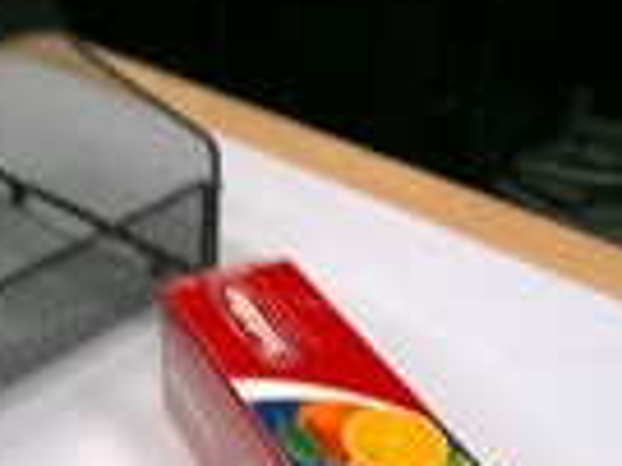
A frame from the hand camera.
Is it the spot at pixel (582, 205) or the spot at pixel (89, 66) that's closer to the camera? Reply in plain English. The spot at pixel (89, 66).
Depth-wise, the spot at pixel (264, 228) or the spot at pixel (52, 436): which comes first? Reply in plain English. The spot at pixel (52, 436) sits closer.
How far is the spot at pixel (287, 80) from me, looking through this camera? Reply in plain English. The depth is 197.0 centimetres.
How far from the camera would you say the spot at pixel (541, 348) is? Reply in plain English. The depth is 43.1 centimetres.
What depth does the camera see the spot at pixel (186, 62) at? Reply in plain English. Its depth is about 182.8 centimetres.
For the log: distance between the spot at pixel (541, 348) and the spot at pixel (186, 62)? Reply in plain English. That's roughly 147.8 centimetres.
